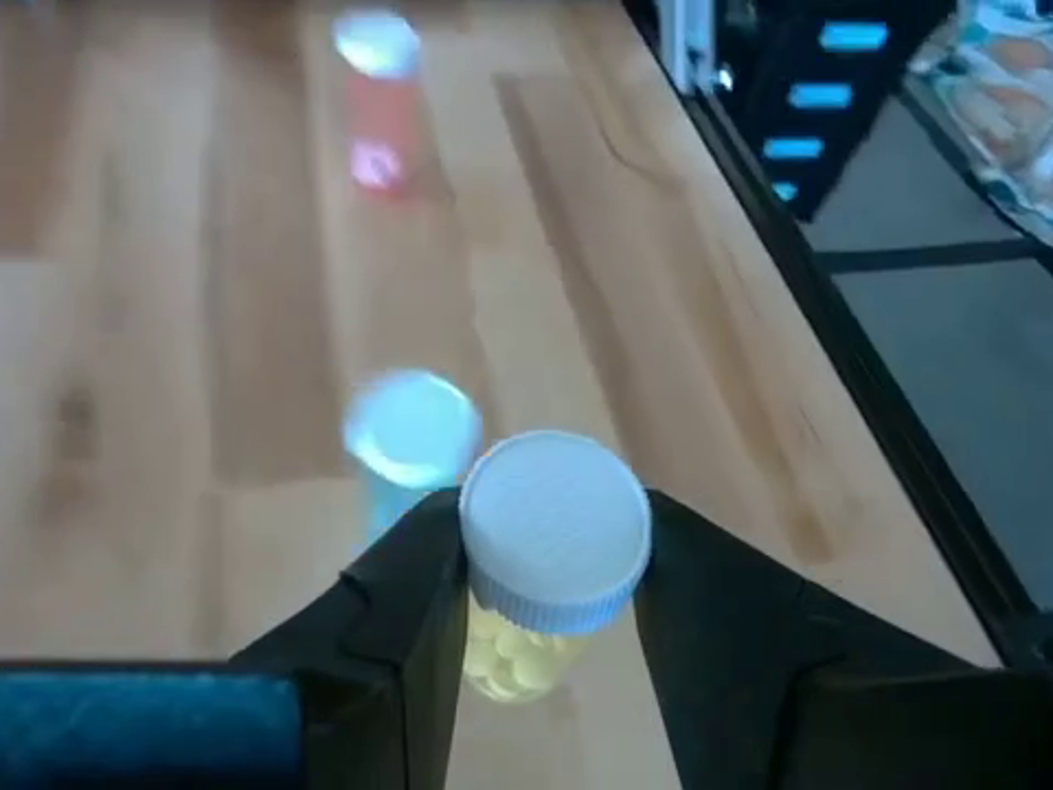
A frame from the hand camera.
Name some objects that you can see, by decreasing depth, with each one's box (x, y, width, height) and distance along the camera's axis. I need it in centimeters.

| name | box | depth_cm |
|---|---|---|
| black drawer unit | [702, 0, 250, 219] | 49.2 |
| red bottle with white cap | [333, 11, 88, 182] | 24.8 |

